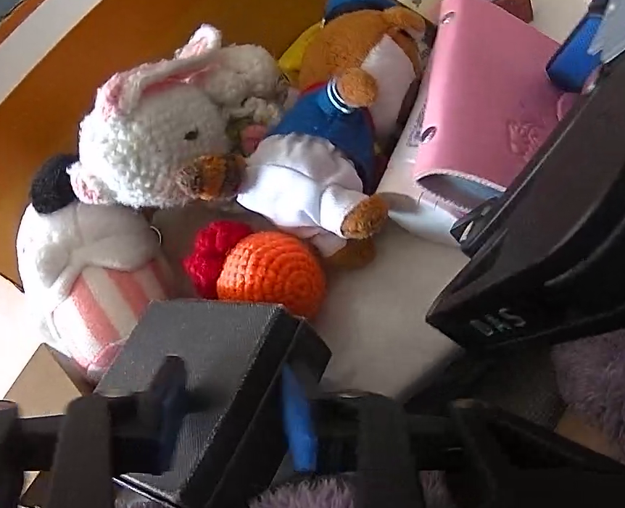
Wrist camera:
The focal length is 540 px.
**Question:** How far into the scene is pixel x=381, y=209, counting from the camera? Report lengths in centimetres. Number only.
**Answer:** 19.3

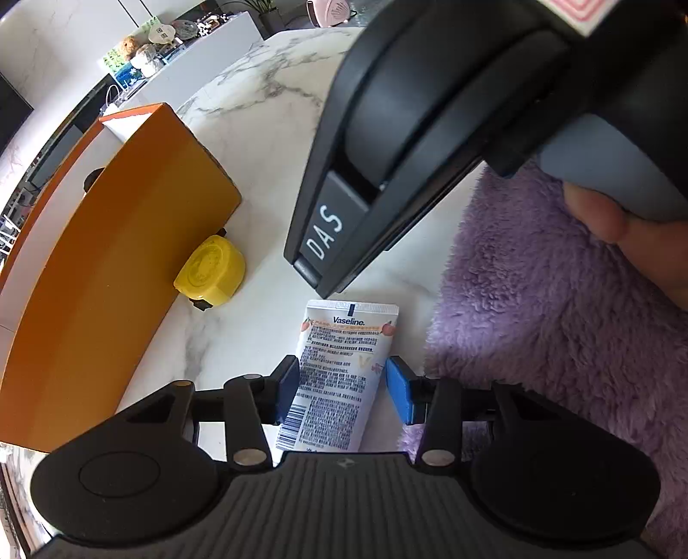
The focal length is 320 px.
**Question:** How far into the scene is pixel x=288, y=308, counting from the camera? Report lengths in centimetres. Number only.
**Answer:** 19.7

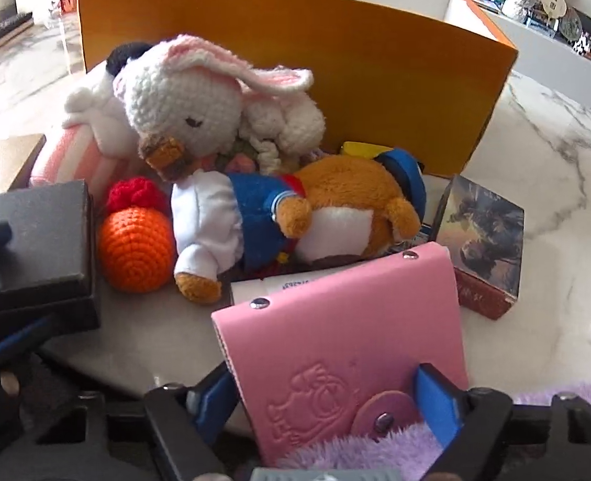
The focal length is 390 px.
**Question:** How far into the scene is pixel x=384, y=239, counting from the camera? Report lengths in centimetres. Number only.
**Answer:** 17.5

